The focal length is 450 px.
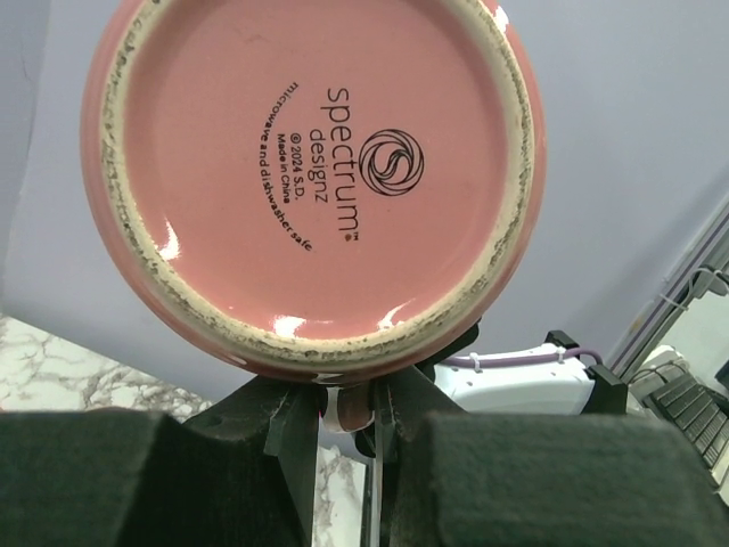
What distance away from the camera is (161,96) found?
91mm

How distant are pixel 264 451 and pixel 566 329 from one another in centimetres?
78.7

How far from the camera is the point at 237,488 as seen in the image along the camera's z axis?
0.06m

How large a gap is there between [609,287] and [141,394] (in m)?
0.80

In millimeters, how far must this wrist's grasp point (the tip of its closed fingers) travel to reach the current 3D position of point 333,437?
775

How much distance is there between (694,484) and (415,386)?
0.204 feet

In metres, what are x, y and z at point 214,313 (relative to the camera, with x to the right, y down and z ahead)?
(-0.031, 0.007, 0.091)

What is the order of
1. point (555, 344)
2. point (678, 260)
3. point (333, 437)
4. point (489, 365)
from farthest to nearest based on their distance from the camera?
point (333, 437) > point (678, 260) > point (555, 344) > point (489, 365)

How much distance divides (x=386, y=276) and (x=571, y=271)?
2.324 feet

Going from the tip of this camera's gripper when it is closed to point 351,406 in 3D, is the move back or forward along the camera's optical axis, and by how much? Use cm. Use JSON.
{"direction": "back", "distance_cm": 3.3}

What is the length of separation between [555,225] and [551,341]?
290mm

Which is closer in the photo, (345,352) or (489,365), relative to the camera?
(345,352)

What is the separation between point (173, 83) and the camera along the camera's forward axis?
0.09 metres

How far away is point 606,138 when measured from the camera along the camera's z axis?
0.65 m

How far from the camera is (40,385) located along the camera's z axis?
0.67 metres

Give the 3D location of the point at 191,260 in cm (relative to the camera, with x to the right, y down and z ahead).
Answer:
(-3.7, -0.4, 9.3)

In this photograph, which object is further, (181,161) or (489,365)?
(489,365)

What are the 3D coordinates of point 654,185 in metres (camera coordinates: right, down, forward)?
(0.435, -0.143, 0.672)

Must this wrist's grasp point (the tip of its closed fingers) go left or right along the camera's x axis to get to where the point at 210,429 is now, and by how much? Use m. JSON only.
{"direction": "left", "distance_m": 0.018}

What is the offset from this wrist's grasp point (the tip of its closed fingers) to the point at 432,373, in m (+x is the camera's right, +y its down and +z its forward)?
(0.060, 0.060, 0.226)

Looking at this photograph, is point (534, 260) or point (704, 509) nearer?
point (704, 509)

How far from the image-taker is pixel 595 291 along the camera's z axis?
73.6 cm

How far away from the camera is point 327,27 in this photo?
9.4 cm

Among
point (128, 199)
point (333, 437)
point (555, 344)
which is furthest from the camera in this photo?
point (333, 437)

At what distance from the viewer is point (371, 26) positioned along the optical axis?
94mm

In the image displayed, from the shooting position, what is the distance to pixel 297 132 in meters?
0.10

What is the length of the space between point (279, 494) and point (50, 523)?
0.04 meters
